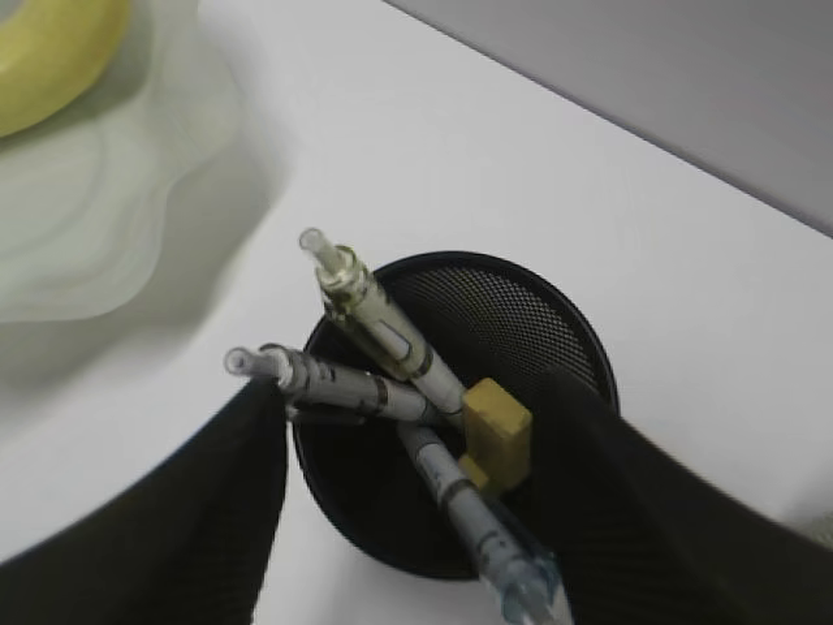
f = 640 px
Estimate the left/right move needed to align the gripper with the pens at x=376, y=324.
From here, 0.008 m to the left.
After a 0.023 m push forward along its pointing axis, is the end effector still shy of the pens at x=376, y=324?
yes
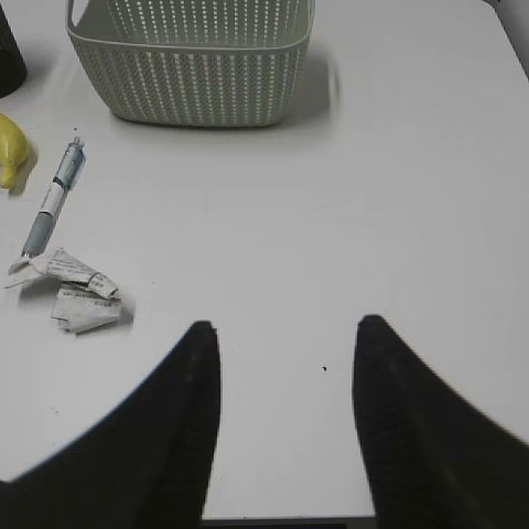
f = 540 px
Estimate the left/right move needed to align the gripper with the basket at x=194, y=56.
From here, 0.068 m to the left.
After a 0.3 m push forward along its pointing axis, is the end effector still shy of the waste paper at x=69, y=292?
no
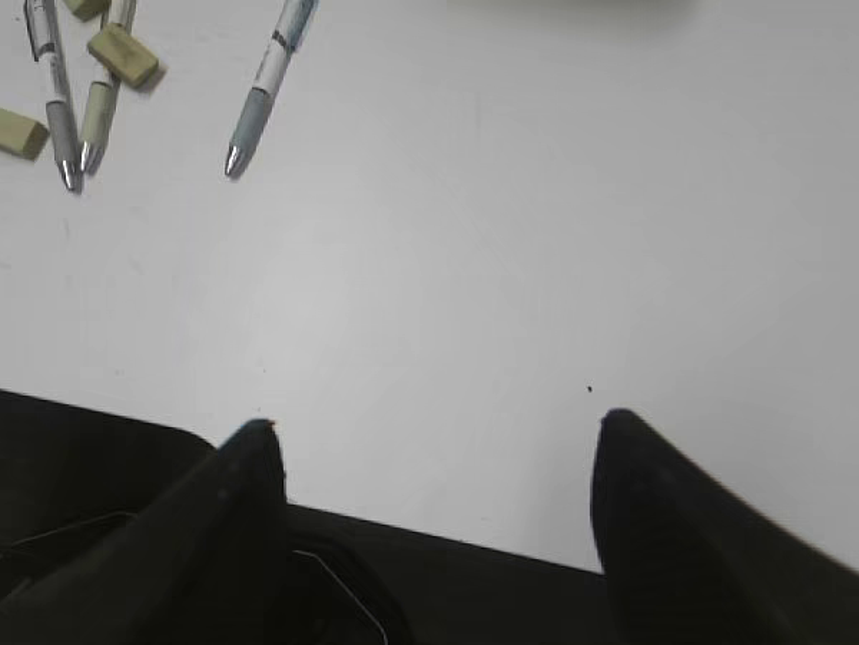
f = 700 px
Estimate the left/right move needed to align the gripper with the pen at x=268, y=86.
From here, 0.094 m to the left.
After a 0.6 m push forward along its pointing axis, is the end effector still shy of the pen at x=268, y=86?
no
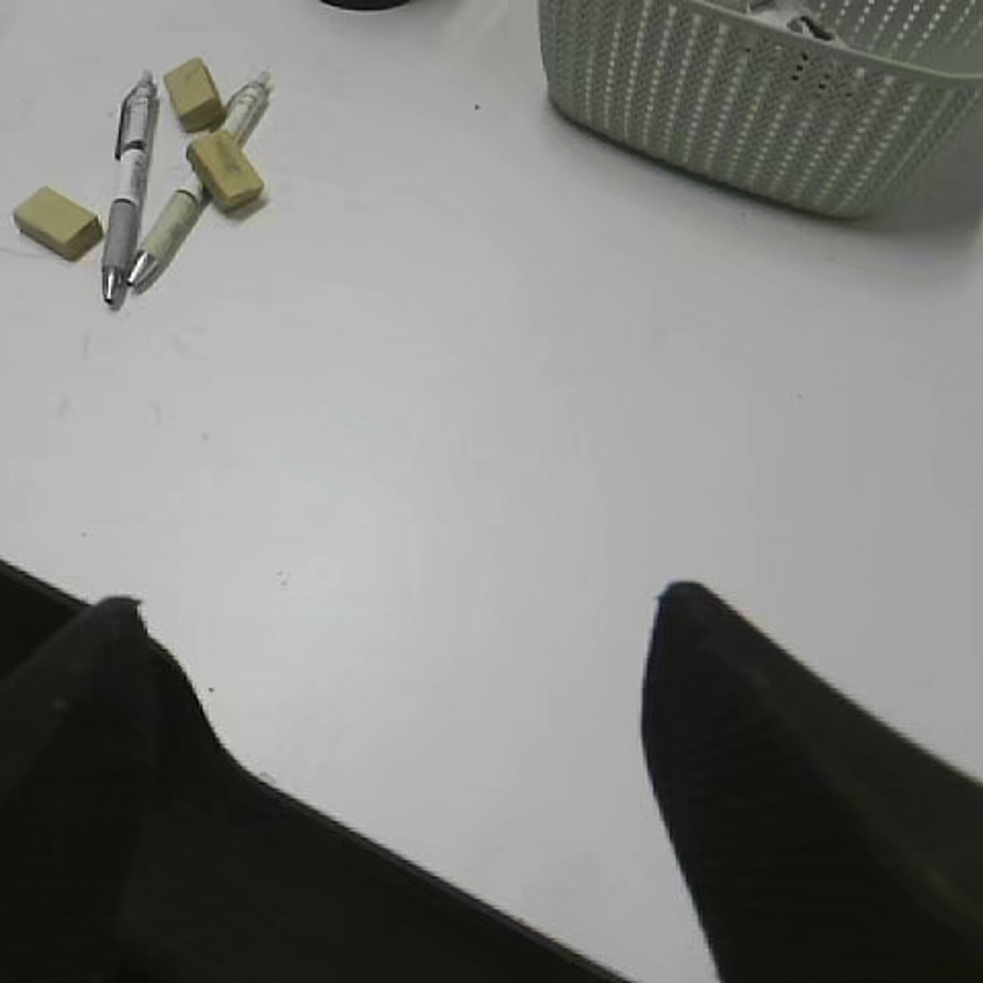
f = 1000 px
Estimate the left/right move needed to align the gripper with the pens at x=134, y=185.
From here, 0.116 m to the left.
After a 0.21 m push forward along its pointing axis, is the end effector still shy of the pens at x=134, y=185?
yes
